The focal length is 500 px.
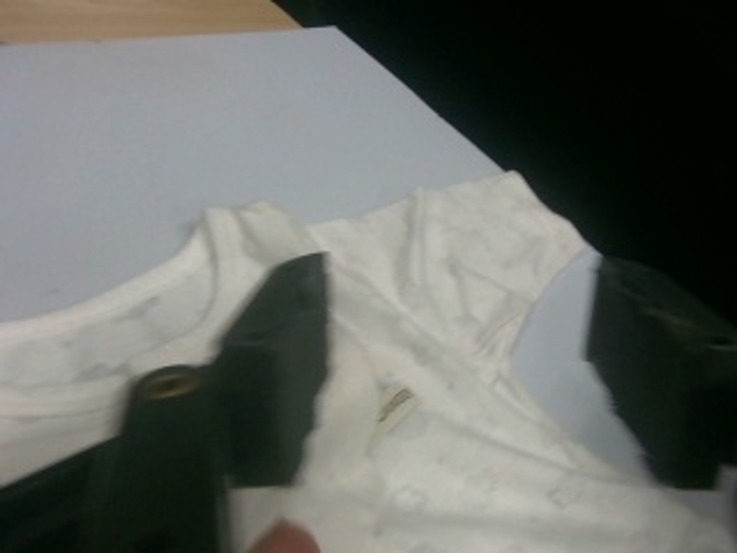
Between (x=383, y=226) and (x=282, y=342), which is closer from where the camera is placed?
(x=282, y=342)

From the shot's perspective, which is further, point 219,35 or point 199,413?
point 219,35

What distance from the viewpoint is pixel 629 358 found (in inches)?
3.19

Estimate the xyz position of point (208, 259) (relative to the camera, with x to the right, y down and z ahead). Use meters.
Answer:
(-0.070, -0.008, 0.228)

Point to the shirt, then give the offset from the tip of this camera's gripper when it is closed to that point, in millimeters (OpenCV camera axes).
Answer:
(445, 252), offset (25, -22, 179)

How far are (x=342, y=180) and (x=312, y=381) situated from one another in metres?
0.228

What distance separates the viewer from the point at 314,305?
0.085m

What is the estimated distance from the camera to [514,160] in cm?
48.3

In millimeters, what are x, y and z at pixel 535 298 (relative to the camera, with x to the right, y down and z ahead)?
(101, 13, 295)

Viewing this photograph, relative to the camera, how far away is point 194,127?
0.282 meters

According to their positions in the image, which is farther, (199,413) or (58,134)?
(58,134)

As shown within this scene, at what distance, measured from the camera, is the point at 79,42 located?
0.967 feet

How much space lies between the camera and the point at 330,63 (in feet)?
1.271

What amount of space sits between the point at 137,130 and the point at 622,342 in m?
0.258

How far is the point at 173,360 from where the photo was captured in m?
0.192

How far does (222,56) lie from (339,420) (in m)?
0.265

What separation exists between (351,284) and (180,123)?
0.431 ft

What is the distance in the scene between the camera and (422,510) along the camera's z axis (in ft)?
0.604
